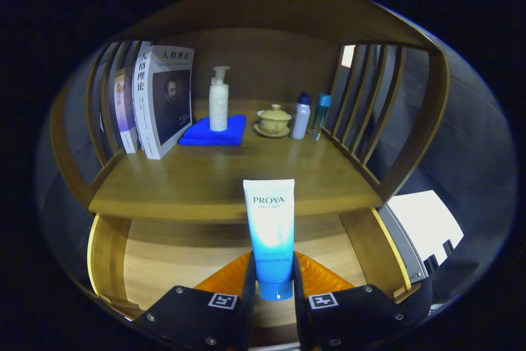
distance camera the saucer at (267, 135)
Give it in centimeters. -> Looks like 35.7 cm.
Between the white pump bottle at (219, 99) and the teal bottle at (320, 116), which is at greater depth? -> The teal bottle sits farther back.
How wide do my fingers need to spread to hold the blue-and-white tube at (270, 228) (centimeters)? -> Maybe 3.4 cm.
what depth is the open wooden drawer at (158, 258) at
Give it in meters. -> Roughly 0.218 m from the viewpoint.
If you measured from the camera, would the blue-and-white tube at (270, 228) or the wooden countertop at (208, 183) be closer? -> The blue-and-white tube, it seems.
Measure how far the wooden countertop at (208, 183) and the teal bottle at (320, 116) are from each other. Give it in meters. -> Around 0.319 m.
